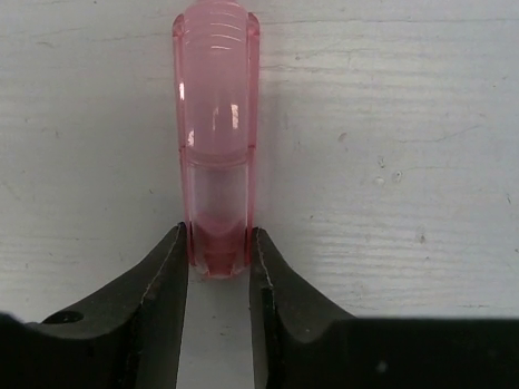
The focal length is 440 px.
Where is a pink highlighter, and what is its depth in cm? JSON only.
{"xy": [217, 35], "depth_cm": 12.9}
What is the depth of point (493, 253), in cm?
14.7
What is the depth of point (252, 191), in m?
0.148
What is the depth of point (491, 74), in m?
0.138
